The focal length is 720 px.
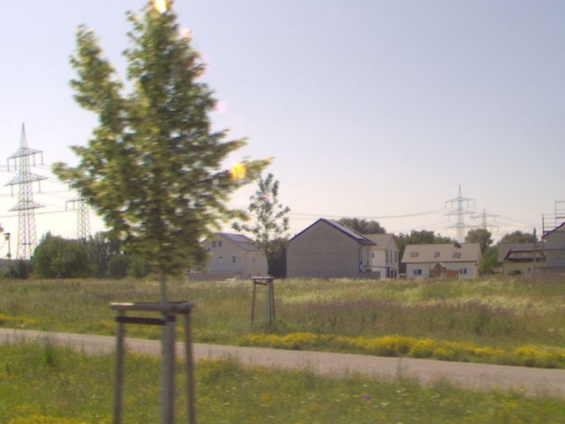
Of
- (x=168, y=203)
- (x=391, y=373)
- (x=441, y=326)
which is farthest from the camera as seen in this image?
(x=441, y=326)

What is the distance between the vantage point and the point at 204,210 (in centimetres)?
644

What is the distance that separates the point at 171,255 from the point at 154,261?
0.53m

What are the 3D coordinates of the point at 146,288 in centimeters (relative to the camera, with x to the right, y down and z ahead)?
(-978, 532, 5181)

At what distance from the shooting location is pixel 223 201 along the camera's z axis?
257 inches

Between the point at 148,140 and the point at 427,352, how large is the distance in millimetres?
12409

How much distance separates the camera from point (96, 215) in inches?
265

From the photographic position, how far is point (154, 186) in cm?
669

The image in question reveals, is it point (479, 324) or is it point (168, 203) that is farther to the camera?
point (479, 324)

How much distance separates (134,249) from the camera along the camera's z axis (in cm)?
671

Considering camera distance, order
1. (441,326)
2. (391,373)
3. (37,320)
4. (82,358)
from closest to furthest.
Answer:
(391,373)
(82,358)
(441,326)
(37,320)

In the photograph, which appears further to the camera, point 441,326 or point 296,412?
point 441,326

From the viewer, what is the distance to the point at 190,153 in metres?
6.57

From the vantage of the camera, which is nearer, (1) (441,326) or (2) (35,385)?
(2) (35,385)

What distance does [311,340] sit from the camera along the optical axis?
1927 cm

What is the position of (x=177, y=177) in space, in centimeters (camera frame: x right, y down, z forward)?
(-93, -29, 654)

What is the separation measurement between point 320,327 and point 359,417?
11.6 m

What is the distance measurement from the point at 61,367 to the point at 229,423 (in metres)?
5.77

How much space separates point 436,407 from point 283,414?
2.34 metres

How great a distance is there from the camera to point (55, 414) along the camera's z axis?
35.7 ft

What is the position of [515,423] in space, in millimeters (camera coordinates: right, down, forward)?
(3192, 2782, 9561)

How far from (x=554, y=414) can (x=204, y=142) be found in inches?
262

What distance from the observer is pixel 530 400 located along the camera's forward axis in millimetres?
10881
